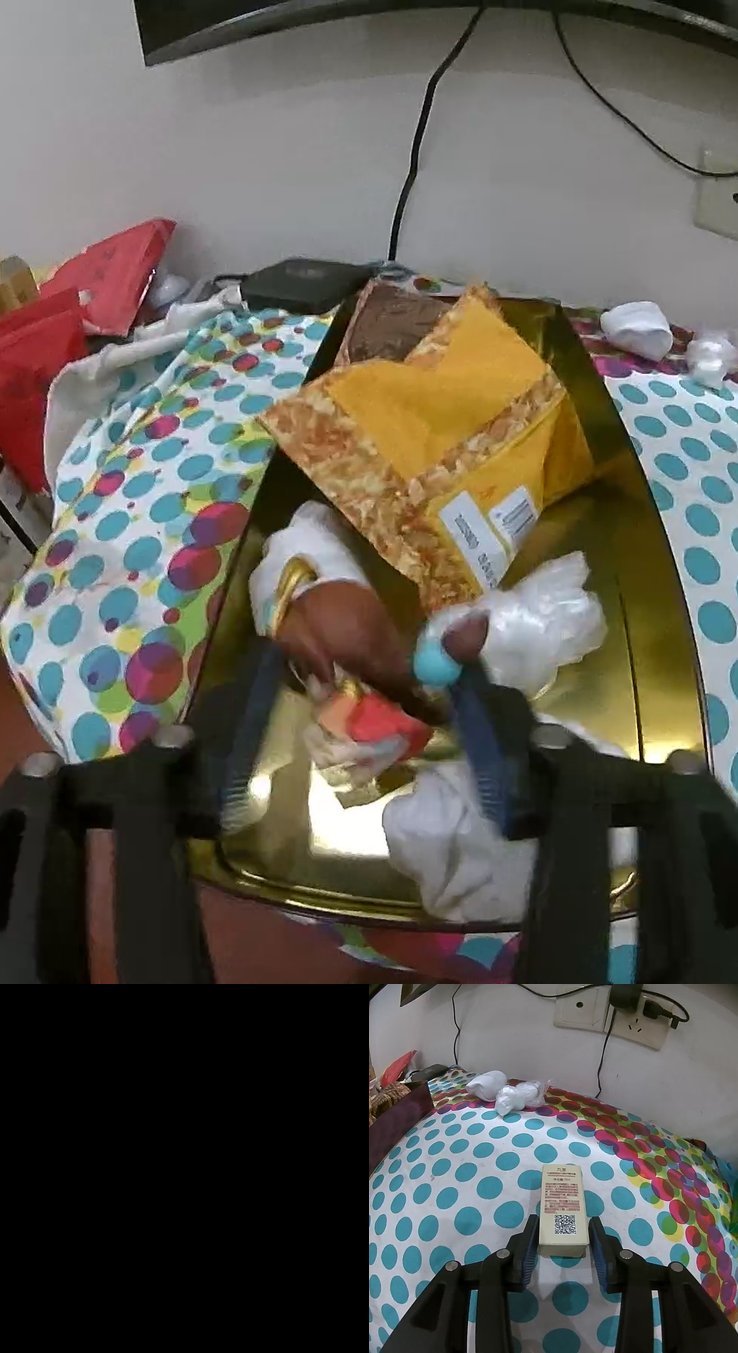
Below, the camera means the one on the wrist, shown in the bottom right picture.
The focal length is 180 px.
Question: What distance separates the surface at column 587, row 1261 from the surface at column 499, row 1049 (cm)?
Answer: 39.4 centimeters

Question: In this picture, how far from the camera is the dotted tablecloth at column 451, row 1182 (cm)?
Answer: 14.8 centimeters

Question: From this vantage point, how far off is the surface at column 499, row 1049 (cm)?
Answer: 29.6 centimeters

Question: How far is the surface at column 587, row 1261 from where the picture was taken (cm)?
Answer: 11.0 centimeters

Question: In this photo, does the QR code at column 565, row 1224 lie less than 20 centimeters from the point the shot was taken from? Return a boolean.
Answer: true

